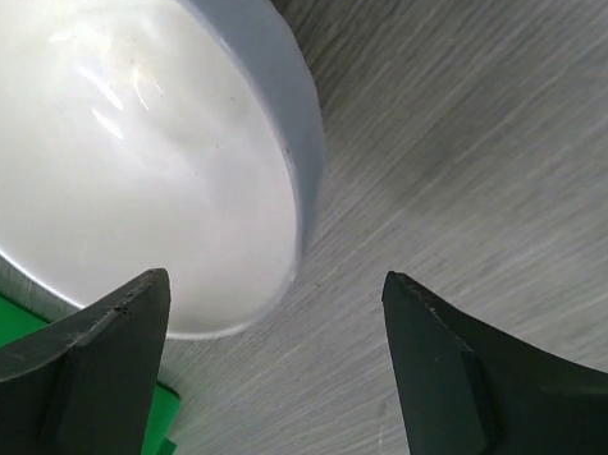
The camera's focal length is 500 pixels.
Query: What distance separates the surface at x=479, y=168 from the camera (cm)? A rough figure will do. Reply in plain English.
Result: Roughly 15 cm.
Query: Which has more distance from the camera: the surface at x=154, y=166 or the surface at x=150, y=7? Reply in plain English.
Result: the surface at x=154, y=166
Query: Where along the depth axis is the surface at x=210, y=247, counting from the camera (cm)? A rough figure will do. Reply in plain English.
Result: 16 cm, roughly.
Query: Is the gap between the camera and the surface at x=176, y=60 smaller than 11 cm? Yes or no?
Result: no
